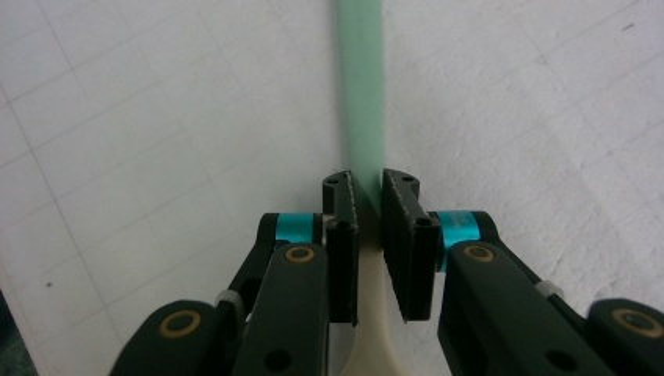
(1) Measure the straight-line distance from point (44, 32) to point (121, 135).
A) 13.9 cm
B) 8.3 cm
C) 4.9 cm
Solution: C) 4.9 cm
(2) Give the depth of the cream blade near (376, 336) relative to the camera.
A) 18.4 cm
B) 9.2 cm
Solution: B) 9.2 cm
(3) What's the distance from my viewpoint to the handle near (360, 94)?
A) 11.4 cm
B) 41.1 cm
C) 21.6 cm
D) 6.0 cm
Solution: A) 11.4 cm
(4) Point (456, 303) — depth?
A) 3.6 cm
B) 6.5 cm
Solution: B) 6.5 cm
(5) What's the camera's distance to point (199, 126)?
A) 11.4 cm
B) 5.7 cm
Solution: A) 11.4 cm
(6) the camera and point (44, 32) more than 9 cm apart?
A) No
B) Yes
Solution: B) Yes
